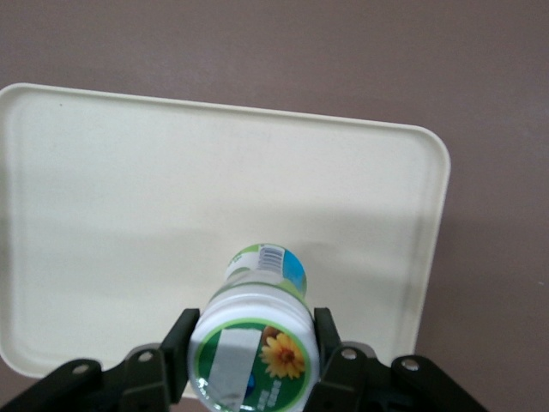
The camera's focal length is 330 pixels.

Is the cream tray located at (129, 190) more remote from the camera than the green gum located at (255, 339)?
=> Yes.
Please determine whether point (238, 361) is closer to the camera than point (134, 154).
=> Yes.
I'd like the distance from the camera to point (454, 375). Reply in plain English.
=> That's 12.2 in.
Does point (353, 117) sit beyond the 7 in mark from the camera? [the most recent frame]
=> Yes.
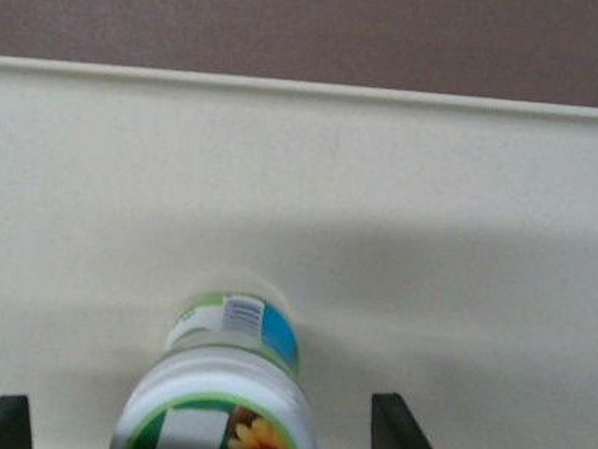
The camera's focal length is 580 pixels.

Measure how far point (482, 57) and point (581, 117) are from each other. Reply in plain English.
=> About 1.7 in apart.
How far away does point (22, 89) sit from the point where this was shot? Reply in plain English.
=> It's roughly 8.4 in from the lens.
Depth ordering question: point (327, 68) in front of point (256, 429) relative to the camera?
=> No.
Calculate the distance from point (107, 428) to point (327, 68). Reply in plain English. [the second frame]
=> roughly 6.7 in
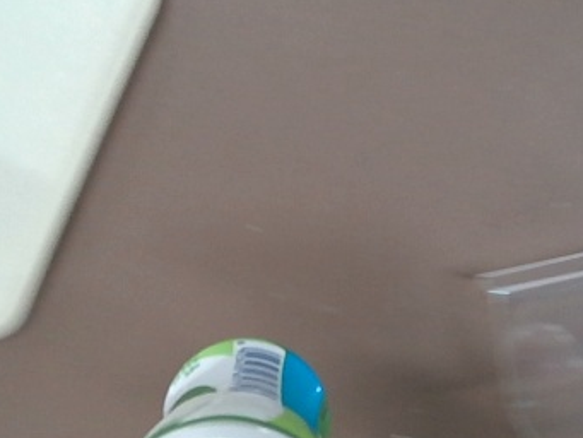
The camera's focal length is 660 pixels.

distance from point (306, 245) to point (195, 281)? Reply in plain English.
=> It's about 2.9 in.
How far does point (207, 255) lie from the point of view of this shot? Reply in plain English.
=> 16.1 in from the camera.
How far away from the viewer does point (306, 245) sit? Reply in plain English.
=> It's roughly 16.1 in from the lens.
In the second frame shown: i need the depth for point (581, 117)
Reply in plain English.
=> About 8.9 in from the camera.
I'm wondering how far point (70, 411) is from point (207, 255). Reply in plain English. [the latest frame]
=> 5.7 in
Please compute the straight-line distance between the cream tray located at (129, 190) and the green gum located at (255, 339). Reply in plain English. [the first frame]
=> ~8.5 in
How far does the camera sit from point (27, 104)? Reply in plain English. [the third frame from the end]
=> Estimated at 11.1 in.
